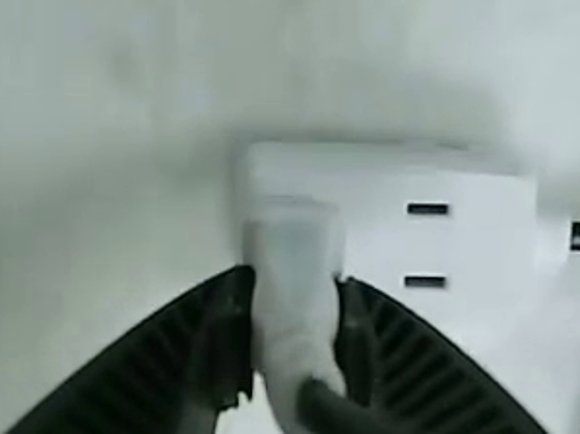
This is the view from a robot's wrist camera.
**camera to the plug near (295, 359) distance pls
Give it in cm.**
11.6 cm.

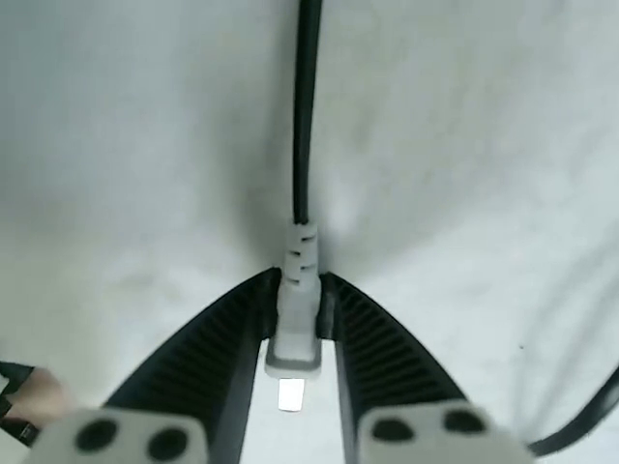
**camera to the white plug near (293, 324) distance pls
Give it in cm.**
11.7 cm.

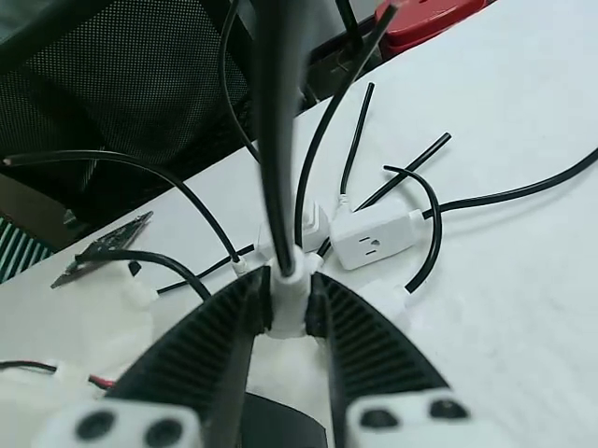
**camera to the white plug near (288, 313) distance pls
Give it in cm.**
12.5 cm.

